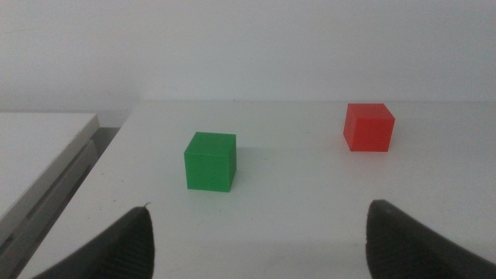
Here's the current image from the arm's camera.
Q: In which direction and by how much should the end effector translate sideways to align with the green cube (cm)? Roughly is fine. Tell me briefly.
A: 4 centimetres left, roughly.
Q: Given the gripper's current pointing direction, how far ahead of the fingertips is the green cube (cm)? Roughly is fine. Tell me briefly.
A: About 26 centimetres.
